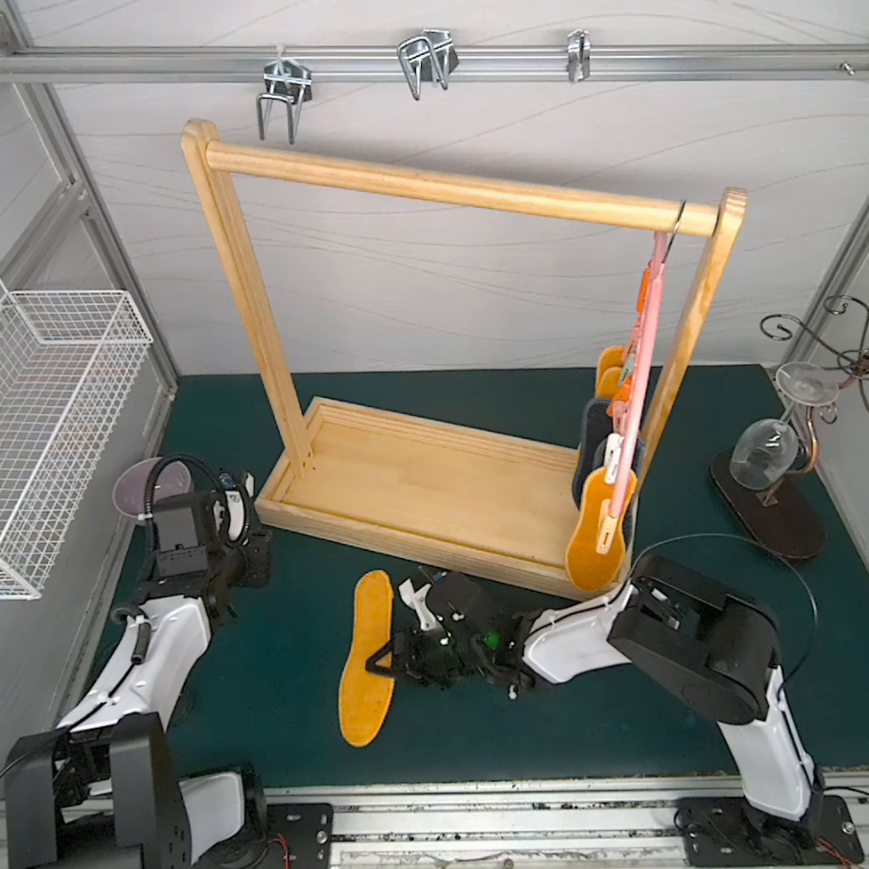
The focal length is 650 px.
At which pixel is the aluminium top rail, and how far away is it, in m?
(867, 60), 0.813 m
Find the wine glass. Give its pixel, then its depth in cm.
(765, 454), 87.0 cm
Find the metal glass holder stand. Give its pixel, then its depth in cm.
(791, 511), 103.6 cm
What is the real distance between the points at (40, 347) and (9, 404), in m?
0.094
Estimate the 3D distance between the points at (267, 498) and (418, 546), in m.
0.248
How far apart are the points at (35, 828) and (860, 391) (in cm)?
88.6
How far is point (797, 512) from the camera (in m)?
1.035
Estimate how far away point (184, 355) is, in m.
1.231
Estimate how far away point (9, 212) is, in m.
0.820
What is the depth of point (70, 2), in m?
0.793
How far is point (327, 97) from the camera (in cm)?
87.2
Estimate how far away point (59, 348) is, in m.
0.823
